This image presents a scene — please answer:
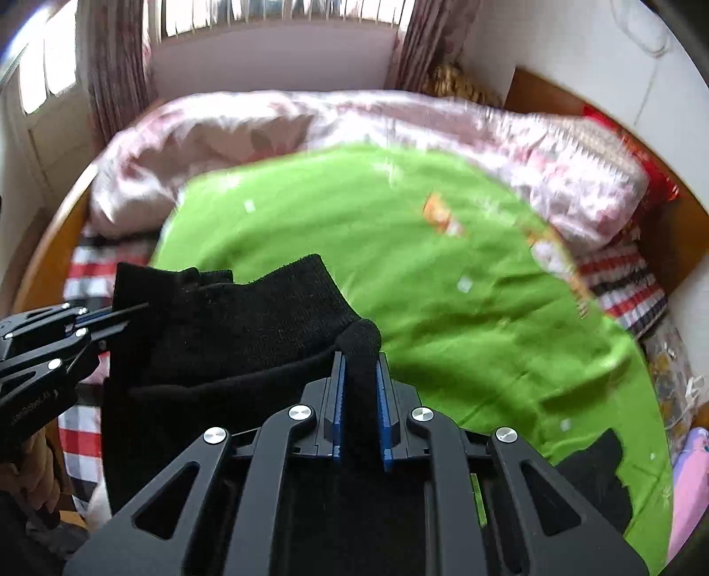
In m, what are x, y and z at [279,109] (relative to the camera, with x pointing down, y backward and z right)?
(-0.379, -0.452, -0.156)

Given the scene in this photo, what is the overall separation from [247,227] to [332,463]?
0.20 meters

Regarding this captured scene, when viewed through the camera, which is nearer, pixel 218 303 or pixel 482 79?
pixel 218 303

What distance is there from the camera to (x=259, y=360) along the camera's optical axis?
12.1cm

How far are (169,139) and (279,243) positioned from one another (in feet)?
1.56

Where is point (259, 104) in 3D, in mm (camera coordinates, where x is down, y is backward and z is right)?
(-439, -492, -224)

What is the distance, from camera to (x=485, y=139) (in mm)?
837

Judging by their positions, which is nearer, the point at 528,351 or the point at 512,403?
the point at 512,403

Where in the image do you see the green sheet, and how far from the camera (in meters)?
(443, 288), 0.177 meters

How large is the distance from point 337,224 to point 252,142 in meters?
0.37

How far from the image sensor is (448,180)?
270 mm

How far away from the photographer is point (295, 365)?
118 millimetres

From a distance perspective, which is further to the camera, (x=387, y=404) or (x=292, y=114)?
(x=292, y=114)

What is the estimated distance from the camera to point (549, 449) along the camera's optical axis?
13.1 centimetres

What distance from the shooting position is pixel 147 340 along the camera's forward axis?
4.22 inches

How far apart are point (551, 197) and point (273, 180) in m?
0.70

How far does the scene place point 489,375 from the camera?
15.0 centimetres

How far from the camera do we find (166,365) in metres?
0.11
